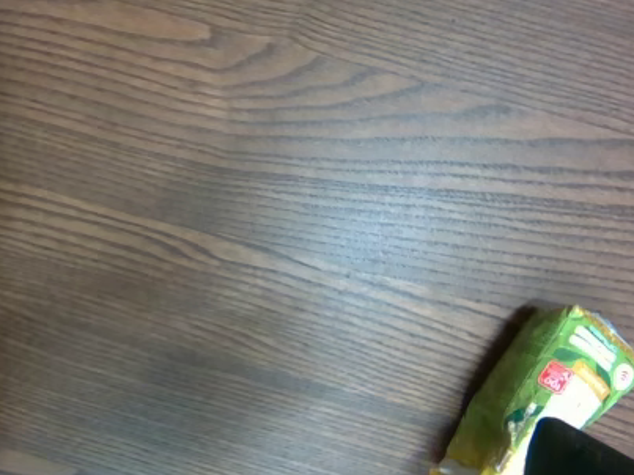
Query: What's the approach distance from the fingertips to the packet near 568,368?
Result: The gripper's remaining advance to be level with the packet near 568,368 is 143mm.
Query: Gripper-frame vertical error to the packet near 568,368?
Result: The TCP, moving up or down in the gripper's frame to center on the packet near 568,368, needs to go 92mm down.
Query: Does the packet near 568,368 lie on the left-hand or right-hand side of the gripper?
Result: For alignment with the packet near 568,368, the direction of travel is right.
